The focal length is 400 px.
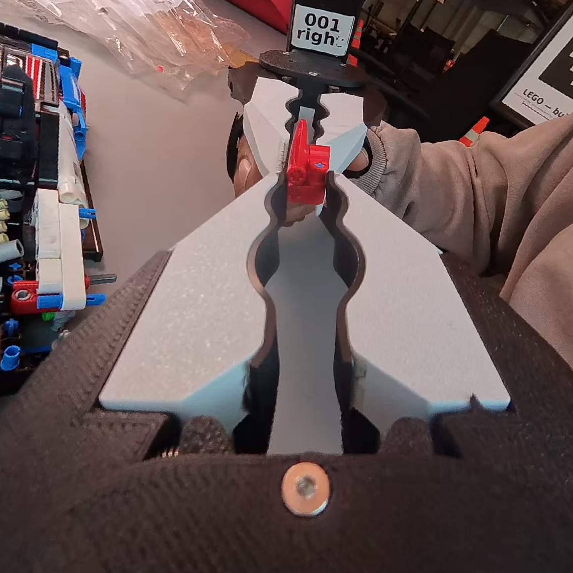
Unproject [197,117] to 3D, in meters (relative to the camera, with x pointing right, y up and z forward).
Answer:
(-0.098, 0.194, 0.425)

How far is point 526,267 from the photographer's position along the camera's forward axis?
0.349m

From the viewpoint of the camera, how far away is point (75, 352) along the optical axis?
77 millimetres

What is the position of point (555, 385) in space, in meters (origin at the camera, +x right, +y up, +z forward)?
(0.045, -0.015, 0.069)

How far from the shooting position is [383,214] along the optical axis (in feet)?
0.348

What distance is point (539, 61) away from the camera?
665 mm

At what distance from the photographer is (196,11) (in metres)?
0.518

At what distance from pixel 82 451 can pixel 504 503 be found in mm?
57

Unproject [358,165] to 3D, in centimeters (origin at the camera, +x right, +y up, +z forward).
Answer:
(5.2, 9.0, 27.2)

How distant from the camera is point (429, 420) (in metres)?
0.067

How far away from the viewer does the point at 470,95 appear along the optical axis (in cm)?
112.7

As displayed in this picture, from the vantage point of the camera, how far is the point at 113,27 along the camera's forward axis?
396 millimetres

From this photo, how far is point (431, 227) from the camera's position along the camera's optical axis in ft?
1.290
